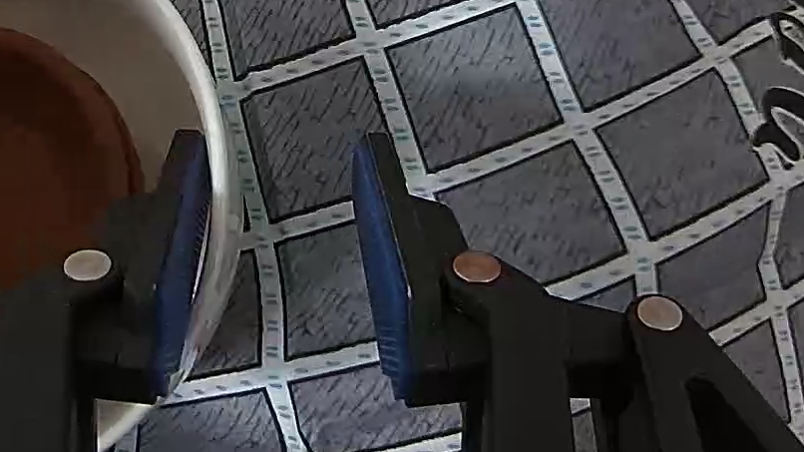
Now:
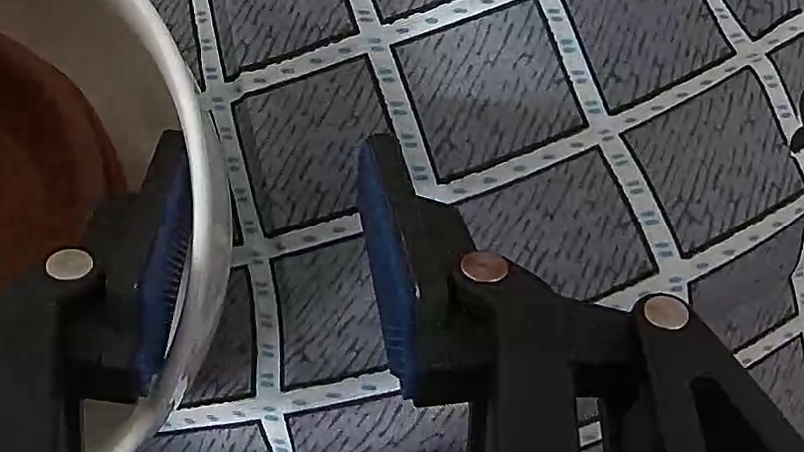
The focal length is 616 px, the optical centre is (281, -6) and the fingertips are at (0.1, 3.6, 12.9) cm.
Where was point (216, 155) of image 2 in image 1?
[229, 148]
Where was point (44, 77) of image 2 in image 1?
[70, 79]
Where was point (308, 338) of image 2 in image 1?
[309, 313]
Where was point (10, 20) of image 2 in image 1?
[37, 25]
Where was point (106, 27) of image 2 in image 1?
[129, 31]
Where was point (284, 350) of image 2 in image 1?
[287, 324]
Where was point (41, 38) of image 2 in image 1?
[66, 42]
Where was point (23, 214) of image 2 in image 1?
[48, 211]
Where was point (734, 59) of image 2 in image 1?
[700, 61]
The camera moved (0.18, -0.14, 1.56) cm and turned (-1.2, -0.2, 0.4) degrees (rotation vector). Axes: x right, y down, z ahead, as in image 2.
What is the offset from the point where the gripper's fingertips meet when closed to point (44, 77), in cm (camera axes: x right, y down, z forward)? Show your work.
Same point in image 1: (70, 79)
Lens distortion: too large to triangulate
Estimated depth ≈ 11.5 cm
Right of the camera ≈ -4.7 cm
Down from the camera ≈ 1.6 cm
From the fingertips = (right, down, depth) − fingertips = (-4.7, 1.6, 11.5) − (0.1, 3.6, 12.9) = (-4.8, -2.0, -1.4) cm
Between the fingers? no
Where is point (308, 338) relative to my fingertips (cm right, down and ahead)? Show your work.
Same point in image 1: (309, 313)
Lens distortion: too large to triangulate
Estimated depth ≈ 11.6 cm
Right of the camera ≈ 0.6 cm
Down from the camera ≈ 7.3 cm
From the fingertips = (right, down, depth) − fingertips = (0.6, 7.3, 11.6) − (0.1, 3.6, 12.9) = (0.5, 3.7, -1.3) cm
Between the fingers? no
